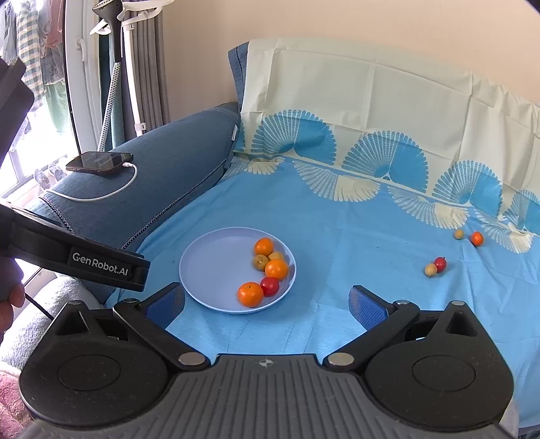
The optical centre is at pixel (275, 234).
Assuming the axes x right, y down, z forward, what is the location of the phone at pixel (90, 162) in m relative to the camera?

(-0.345, -0.126, 0.395)

